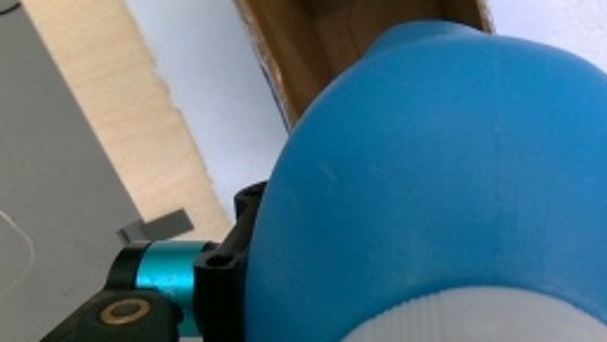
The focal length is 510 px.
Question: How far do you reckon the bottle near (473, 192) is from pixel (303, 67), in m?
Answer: 0.228 m

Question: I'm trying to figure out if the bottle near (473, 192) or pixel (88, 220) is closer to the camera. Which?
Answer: The bottle near (473, 192)

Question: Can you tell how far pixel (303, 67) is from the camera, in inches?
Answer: 11.2 in

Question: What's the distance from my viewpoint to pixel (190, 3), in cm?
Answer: 39.4 cm

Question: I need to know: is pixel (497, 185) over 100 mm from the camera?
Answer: No

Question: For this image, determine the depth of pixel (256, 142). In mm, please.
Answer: 412 mm

